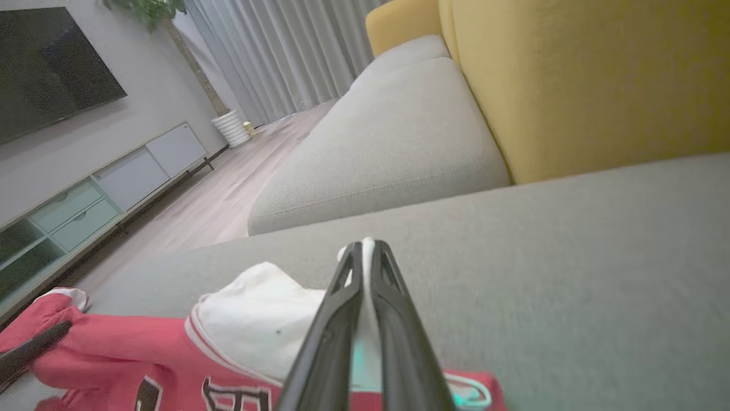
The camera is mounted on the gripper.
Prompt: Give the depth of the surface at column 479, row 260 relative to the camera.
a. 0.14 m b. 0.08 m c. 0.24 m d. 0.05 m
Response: c. 0.24 m

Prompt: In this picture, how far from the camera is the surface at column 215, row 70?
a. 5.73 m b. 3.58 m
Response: b. 3.58 m

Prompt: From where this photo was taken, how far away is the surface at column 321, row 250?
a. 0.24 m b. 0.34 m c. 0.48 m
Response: b. 0.34 m

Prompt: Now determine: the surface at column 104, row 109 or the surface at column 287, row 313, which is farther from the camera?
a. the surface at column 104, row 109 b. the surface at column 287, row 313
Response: a. the surface at column 104, row 109

